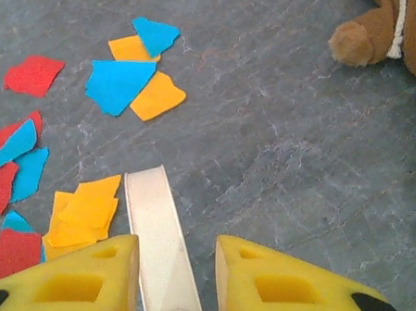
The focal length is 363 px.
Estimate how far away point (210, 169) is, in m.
0.33
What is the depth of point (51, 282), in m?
0.07
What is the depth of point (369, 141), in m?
0.31
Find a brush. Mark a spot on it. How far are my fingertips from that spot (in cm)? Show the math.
Where the fingertips would meet: at (180, 252), depth: about 9.3 cm
Brush: at (152, 207), depth: about 16.8 cm
Ahead = object depth - fingertip depth = 16.8 - 9.3 = 7.5 cm
Right of the fingertips: about -1.3 cm
Down from the fingertips: about 0.7 cm
Straight-line distance = sqrt(ahead^2 + right^2 + down^2) = sqrt(7.5^2 + (-1.3)^2 + 0.7^2) = 7.6 cm
